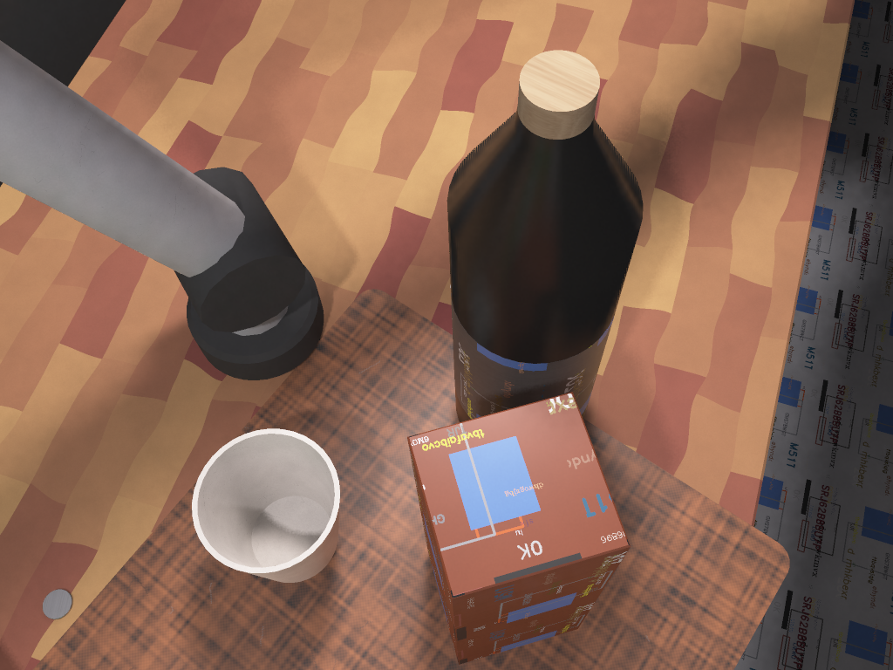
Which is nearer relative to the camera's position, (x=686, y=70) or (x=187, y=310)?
(x=187, y=310)

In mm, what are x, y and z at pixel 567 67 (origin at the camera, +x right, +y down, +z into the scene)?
(45, -101, 342)

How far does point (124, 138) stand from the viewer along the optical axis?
1.430ft

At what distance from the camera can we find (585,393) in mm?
530

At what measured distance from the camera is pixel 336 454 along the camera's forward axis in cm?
60.3

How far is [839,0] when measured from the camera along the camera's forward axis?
2.544 feet

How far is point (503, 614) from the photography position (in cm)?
42.6

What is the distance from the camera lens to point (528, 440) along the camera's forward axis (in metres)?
0.39

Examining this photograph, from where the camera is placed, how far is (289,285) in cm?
55.7

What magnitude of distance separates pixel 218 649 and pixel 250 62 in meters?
0.47

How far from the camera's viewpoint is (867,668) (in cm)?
111.0

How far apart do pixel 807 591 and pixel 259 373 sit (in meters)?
0.85

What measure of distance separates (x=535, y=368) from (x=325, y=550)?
0.17m

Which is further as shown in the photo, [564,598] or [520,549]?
[564,598]

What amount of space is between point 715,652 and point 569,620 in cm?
10.3

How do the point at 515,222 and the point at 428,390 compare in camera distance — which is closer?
the point at 515,222

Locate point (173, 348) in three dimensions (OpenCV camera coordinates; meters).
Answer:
(-0.193, 0.010, 0.642)
